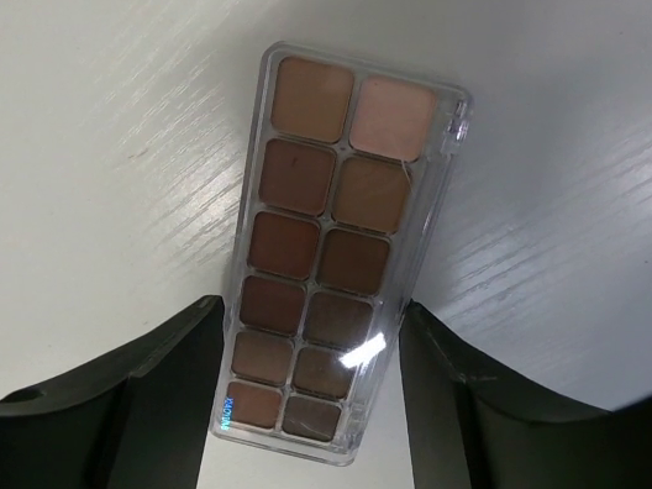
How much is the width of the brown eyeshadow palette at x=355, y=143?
Roughly 5.3 centimetres.
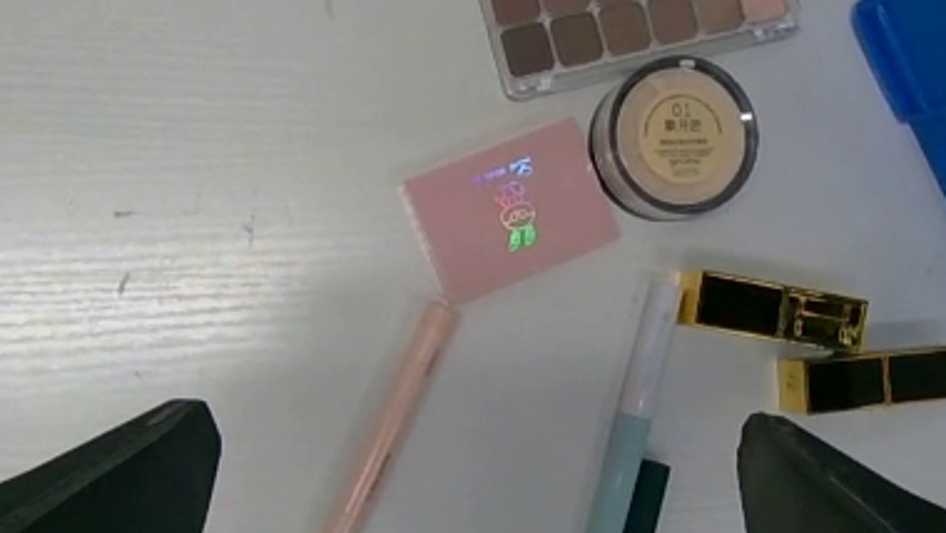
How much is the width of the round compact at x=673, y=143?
Roughly 6.6 centimetres.
